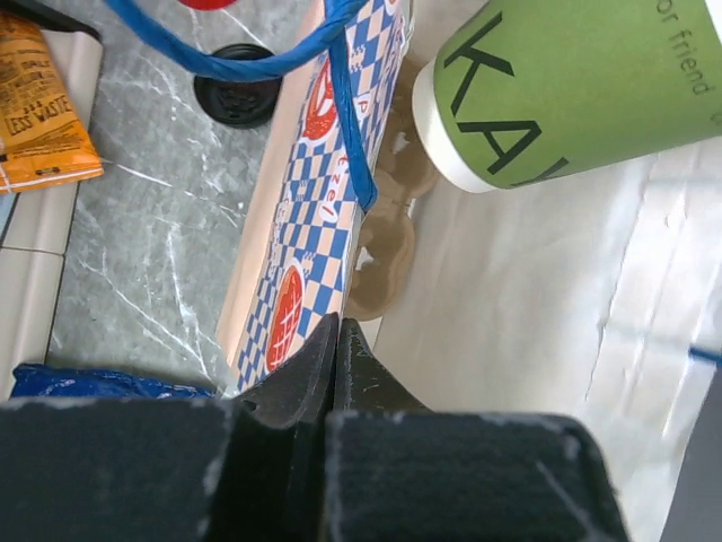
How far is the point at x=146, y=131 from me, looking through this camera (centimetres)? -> around 46.7 centimetres
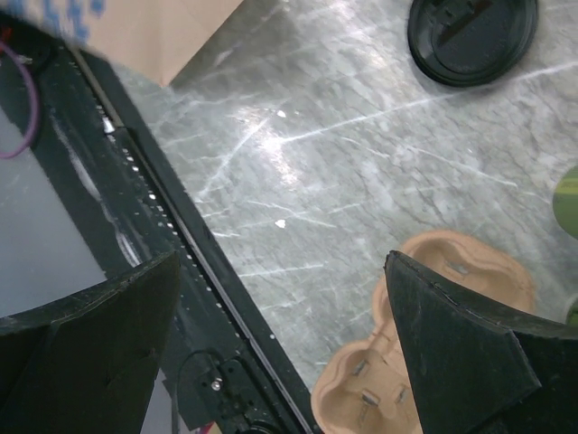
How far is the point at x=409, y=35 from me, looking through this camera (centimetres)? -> around 28.2 centimetres
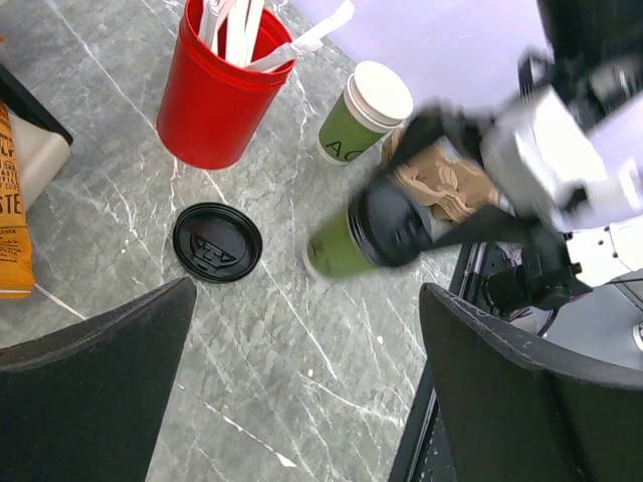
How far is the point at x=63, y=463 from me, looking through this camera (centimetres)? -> around 7.7 centimetres
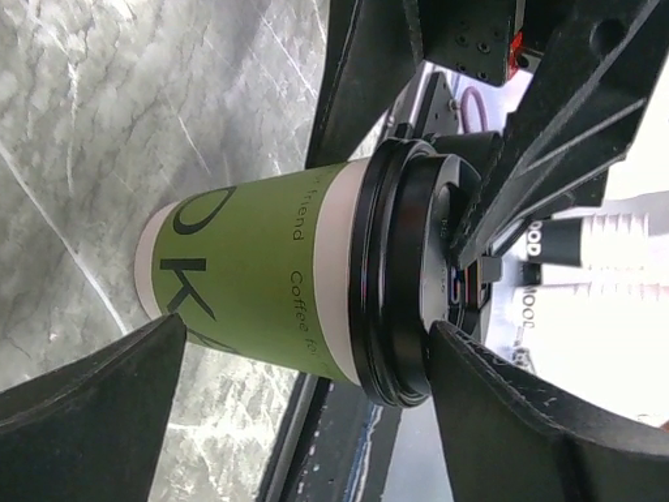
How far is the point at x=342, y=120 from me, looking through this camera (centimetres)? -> around 19.8 centimetres
